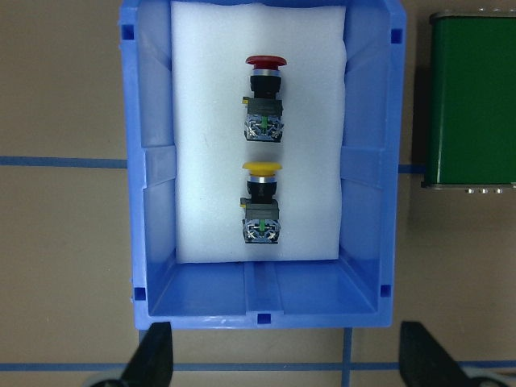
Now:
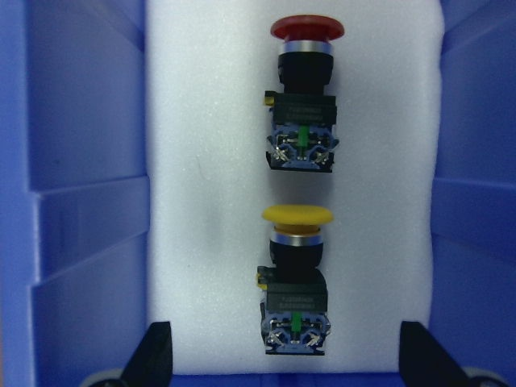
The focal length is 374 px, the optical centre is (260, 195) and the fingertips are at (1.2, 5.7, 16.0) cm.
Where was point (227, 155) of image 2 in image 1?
[221, 132]
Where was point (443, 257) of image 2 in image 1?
[347, 191]
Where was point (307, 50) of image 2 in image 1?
[266, 74]
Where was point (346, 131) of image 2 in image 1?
[290, 118]
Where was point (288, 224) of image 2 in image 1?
[257, 171]
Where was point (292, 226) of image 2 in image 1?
[259, 172]
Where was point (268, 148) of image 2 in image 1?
[245, 129]
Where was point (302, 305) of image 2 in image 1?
[265, 215]
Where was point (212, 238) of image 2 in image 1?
[213, 181]
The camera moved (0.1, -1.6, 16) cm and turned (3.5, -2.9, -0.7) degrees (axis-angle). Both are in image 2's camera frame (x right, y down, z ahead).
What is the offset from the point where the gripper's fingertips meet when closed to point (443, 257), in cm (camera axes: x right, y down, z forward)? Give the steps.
In image 1: (347, 191)
Lens distortion: small
Without the rotation = (347, 191) rotated by (-3.5, 2.9, 0.7) degrees = (367, 215)
Shift in x = 367 - 443 = -76 px
Pixels from centre = 367 - 260 = 107 px
Depth = (focal length * move right - pixels from centre * move ahead) / shift = (374 * 0.1 - 107 * 16) / (-76) = (37.4 - 1712) / (-76) = -1674.6 / (-76) = 22.0 cm
Right of the camera = (x - centre x) * depth / focal length = (443 - 260) * 22.0 / 374 = 10.8 cm
Down from the camera = (y - centre y) * depth / focal length = (257 - 195) * 22.0 / 374 = 3.6 cm
From the fingertips = (right, down, depth) - fingertips = (10.8, 3.6, 22.0) - (1.2, 5.7, 16.0) = (9.6, -2.1, 6.0) cm
Between the fingers? no
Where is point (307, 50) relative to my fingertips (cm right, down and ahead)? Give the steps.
In image 1: (266, 74)
Lens distortion: small
Without the rotation = (266, 74) rotated by (-3.5, 2.9, 0.7) degrees = (286, 99)
Shift in y = 99 - 50 = 49 px
Pixels from centre = 99 - 195 = -96 px
Depth = (focal length * move down - pixels from centre * move ahead) / shift = (374 * (-1.6) - (-96) * 16) / 49 = (-598.4 - (-1536)) / 49 = 937.6 / 49 = 19.1 cm
Right of the camera = (x - centre x) * depth / focal length = (307 - 260) * 19.1 / 374 = 2.4 cm
Down from the camera = (y - centre y) * depth / focal length = (50 - 195) * 19.1 / 374 = -7.4 cm
From the fingertips = (right, down, depth) - fingertips = (2.4, -7.4, 19.1) - (1.2, 5.7, 16.0) = (1.2, -13.1, 3.1) cm
Between the fingers? no
